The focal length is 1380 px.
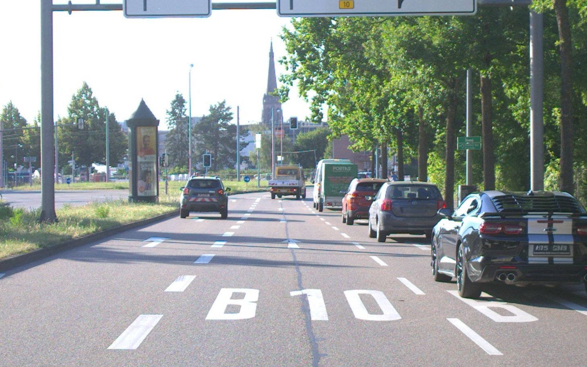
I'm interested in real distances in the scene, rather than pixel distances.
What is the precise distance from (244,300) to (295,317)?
1982mm

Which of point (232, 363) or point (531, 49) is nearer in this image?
point (232, 363)

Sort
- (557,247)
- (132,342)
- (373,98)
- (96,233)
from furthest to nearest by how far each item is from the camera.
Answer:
(373,98) > (96,233) > (557,247) > (132,342)

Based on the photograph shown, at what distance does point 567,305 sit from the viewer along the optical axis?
16.4 m

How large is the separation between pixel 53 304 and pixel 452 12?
68.3ft

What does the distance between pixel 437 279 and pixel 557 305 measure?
13.5 feet

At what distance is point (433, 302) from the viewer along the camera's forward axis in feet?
54.2

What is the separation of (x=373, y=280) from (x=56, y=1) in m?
17.5

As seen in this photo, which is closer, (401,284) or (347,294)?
(347,294)

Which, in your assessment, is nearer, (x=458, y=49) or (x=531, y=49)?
(x=458, y=49)

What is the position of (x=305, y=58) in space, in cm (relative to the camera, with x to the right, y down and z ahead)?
(51, -519, 5804)

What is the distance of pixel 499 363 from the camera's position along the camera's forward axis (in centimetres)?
1127

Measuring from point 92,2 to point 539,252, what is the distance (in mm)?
21144

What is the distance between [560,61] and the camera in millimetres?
37071

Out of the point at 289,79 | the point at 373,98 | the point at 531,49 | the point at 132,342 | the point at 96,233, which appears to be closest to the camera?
the point at 132,342

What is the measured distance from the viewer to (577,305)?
16.4 meters

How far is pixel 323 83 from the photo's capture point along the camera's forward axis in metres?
58.8

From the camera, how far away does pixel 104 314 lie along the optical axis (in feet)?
48.4

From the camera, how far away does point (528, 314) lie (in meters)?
15.2

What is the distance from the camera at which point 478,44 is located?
36.9 m

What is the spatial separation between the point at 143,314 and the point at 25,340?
2593 mm

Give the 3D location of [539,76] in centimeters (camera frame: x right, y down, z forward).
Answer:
(722, -312, 4053)

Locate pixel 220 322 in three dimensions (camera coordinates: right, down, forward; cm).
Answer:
(-74, 140, 1401)
